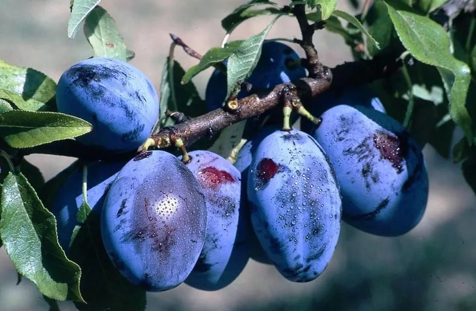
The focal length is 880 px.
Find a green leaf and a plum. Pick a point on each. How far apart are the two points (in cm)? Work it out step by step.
Green leaf: at (245, 58), depth ≈ 31.0 cm
Plum: at (294, 204), depth ≈ 29.2 cm
Offset across the image ≈ 5.3 cm
Depth offset = 31.0 - 29.2 = 1.8 cm
Total distance = √(offset across the image² + depth offset²) = √(5.3² + 1.8²) = 5.6 cm
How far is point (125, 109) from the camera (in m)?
0.285
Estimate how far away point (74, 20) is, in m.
0.283
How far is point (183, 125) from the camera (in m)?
0.303
